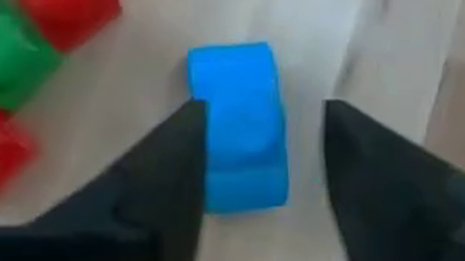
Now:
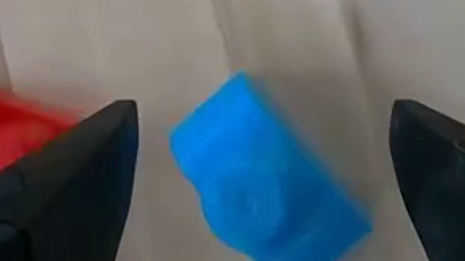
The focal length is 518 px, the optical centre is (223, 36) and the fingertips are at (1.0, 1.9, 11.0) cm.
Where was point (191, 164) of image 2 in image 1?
[203, 81]
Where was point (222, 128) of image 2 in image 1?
[236, 70]
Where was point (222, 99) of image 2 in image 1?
[245, 51]
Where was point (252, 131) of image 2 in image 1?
[258, 86]
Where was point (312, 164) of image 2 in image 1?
[284, 135]
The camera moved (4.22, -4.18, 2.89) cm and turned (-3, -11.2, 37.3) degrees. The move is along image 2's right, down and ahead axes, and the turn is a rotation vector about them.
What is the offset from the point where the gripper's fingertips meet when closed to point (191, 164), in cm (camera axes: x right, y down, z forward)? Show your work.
Same point in image 1: (203, 81)
Lens distortion: small
Without the rotation = (203, 81) rotated by (3, 11.2, -37.3) degrees = (321, 27)
Shift in y = 27 - 164 = -137 px
Pixels from centre = 27 - 36 = -9 px
Depth = (focal length × move down - pixels from centre × move ahead) / shift = (518 × (-4.18) - (-9) × 2.89) / (-137) = (-2165.24 - (-26.01)) / (-137) = -2139.23 / (-137) = 15.6 cm
Right of the camera = (x - centre x) × depth / focal length = (191 - 223) × 15.6 / 518 = -1.0 cm
Down from the camera = (y - centre y) × depth / focal length = (164 - 36) × 15.6 / 518 = 3.9 cm
Offset = (right, down, depth) - fingertips = (-1.0, 3.9, 15.6) - (1.0, 1.9, 11.0) = (-2.0, 2.0, 4.6) cm
Would closing now pinch that exact spot? no
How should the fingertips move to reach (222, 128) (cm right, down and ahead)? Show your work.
Same point in image 1: (236, 70)
Lens distortion: small
Without the rotation = (236, 70) rotated by (3, 11.2, -37.3) degrees = (342, -2)
Shift in y = -2 - 128 = -130 px
Pixels from centre = -2 - 36 = -38 px
Depth = (focal length × move down - pixels from centre × move ahead) / shift = (518 × (-4.18) - (-38) × 2.89) / (-130) = (-2165.24 - (-109.82)) / (-130) = -2055.42 / (-130) = 15.8 cm
Right of the camera = (x - centre x) × depth / focal length = (222 - 223) × 15.8 / 518 = 0.0 cm
Down from the camera = (y - centre y) × depth / focal length = (128 - 36) × 15.8 / 518 = 2.8 cm
Offset = (right, down, depth) - fingertips = (0.0, 2.8, 15.8) - (1.0, 1.9, 11.0) = (-1.0, 0.9, 4.8) cm
Would closing now pinch that exact spot? no
